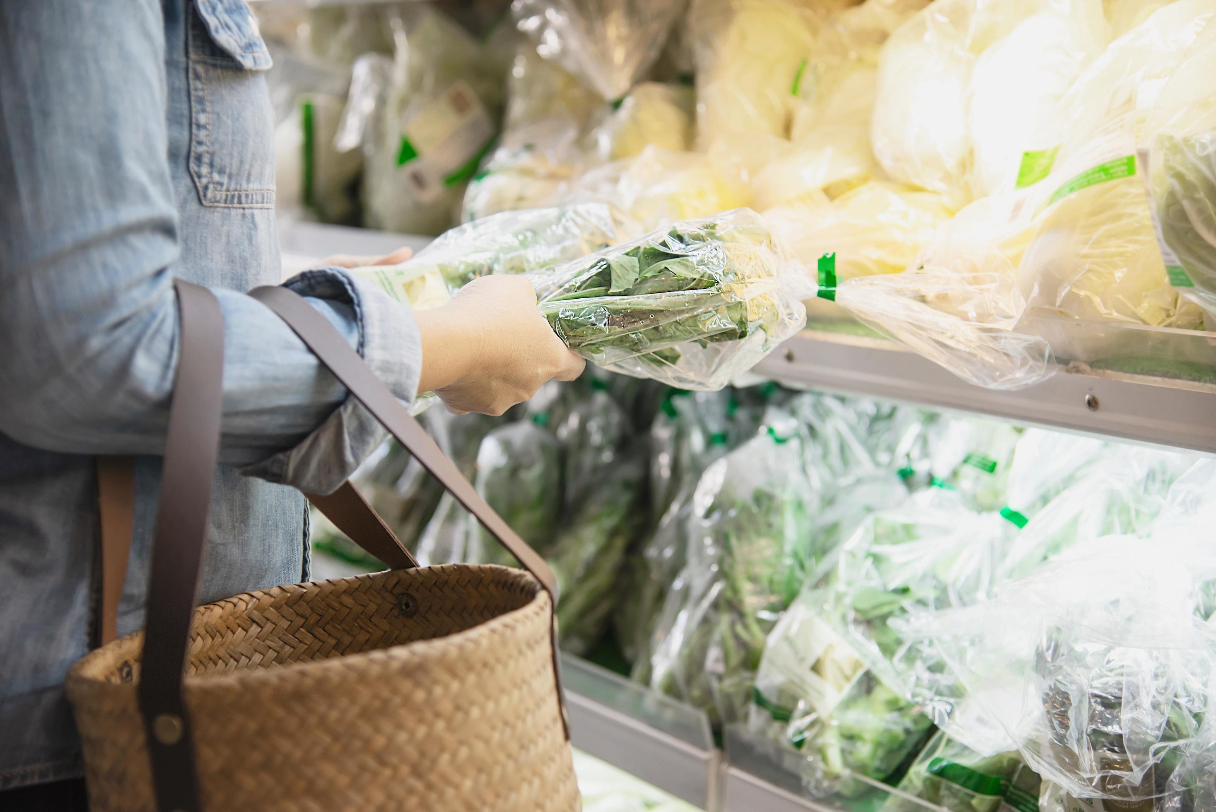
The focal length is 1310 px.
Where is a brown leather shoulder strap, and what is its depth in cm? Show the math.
Position in the image: (398, 421)
Opposite edges: (269, 287), (556, 600)
Apparent size = sqrt((556 - 269)^2 + (600 - 287)^2) = 425 px
Physical size ≈ 25.3 cm
Distance = focal length * physical size / apparent size = 1310 * 25.3 / 425 = 78.0 cm
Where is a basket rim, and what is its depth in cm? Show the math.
Position in the image: (334, 661)
Opposite edges: (65, 680), (550, 599)
Apparent size = sqrt((550 - 65)^2 + (680 - 599)^2) = 492 px
Physical size ≈ 28.3 cm
Distance = focal length * physical size / apparent size = 1310 * 28.3 / 492 = 75.4 cm
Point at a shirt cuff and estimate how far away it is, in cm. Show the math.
Position in the image: (351, 418)
Opposite edges: (315, 491), (381, 292)
Apparent size = sqrt((381 - 315)^2 + (491 - 292)^2) = 210 px
Physical size ≈ 12.9 cm
Distance = focal length * physical size / apparent size = 1310 * 12.9 / 210 = 80.5 cm
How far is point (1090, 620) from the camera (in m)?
1.04
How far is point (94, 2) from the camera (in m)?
0.71
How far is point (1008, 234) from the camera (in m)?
1.08
